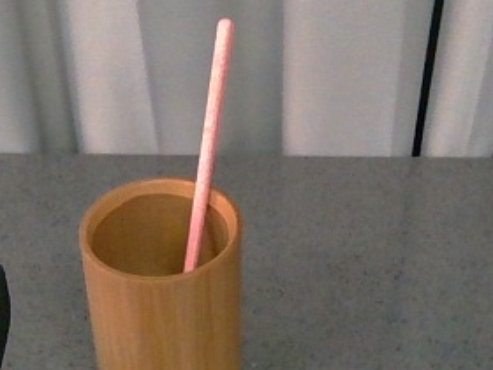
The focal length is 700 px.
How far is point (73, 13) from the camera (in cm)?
59.9
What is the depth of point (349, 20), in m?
0.58
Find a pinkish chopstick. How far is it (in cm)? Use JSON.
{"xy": [210, 143], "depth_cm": 36.9}
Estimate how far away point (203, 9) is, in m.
0.59
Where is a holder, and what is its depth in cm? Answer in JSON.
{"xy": [164, 314], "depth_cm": 32.7}
